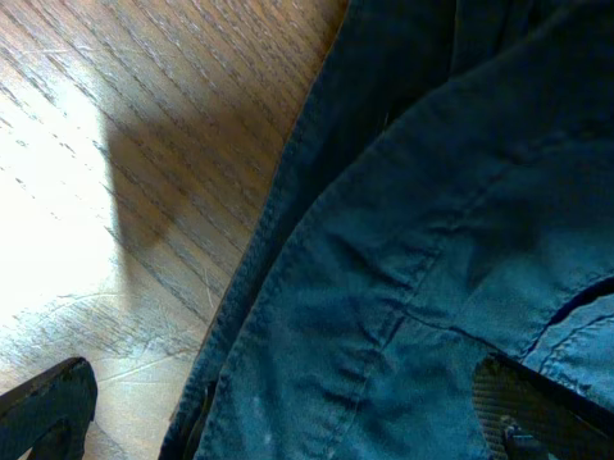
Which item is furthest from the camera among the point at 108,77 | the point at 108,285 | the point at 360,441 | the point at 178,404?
the point at 360,441

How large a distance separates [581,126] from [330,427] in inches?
5.27

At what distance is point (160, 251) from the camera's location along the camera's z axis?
0.12 meters

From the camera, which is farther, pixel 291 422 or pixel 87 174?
pixel 291 422

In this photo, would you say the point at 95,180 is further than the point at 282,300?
No

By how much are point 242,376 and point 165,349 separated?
0.090ft

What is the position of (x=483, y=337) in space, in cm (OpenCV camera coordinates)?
(6.4, 3.9, 15.4)

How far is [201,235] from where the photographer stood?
11.9 centimetres

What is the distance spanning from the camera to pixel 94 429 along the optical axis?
5.43 inches

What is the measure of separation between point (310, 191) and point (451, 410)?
106mm

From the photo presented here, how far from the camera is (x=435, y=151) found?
0.13m

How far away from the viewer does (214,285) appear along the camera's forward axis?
4.96 inches

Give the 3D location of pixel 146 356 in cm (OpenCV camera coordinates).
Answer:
(-5.2, 4.1, 13.1)

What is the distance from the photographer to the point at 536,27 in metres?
0.12

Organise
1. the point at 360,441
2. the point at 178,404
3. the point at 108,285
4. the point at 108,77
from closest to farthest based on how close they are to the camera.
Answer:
the point at 108,77 → the point at 108,285 → the point at 178,404 → the point at 360,441

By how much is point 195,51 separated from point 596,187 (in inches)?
5.24

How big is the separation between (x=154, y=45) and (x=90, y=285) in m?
0.07

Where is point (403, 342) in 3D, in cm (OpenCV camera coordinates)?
(3.4, 4.0, 14.9)

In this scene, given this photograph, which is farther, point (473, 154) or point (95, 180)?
point (473, 154)

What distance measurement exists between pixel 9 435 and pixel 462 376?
143mm

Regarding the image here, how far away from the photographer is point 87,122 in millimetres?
102

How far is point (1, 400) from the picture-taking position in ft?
0.22

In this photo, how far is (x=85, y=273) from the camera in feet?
0.38
